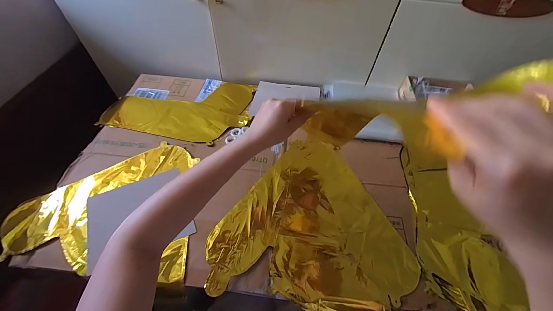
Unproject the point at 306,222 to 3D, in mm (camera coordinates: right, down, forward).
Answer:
(64, 142, 505)

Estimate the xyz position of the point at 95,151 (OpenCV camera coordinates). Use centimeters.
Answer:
(-44.8, -1.1, 59.3)

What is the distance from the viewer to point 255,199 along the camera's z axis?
1.722 feet

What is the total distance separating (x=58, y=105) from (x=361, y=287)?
1.20m

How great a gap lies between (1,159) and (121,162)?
606 millimetres

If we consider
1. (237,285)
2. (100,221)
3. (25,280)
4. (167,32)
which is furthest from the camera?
(167,32)

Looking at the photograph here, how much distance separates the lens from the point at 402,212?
1.724 ft

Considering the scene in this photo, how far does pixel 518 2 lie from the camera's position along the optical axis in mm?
529

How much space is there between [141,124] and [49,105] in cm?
55.7

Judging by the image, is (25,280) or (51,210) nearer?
(51,210)

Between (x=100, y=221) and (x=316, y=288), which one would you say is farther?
(x=100, y=221)

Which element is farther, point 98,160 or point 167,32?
point 167,32

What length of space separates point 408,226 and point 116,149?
702 mm

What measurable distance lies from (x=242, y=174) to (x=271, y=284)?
0.24 m

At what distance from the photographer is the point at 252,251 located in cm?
46.5

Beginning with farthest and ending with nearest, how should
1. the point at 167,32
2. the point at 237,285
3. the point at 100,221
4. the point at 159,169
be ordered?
the point at 167,32 → the point at 159,169 → the point at 100,221 → the point at 237,285

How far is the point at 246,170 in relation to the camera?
56.9cm

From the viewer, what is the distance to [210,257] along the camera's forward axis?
45.8 centimetres

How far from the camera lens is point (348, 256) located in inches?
18.57

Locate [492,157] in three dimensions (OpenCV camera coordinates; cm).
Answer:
(13.8, 0.2, 15.3)

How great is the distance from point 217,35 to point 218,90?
6.19 inches

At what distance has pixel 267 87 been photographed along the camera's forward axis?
749mm

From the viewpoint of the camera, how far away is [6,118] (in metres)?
0.76
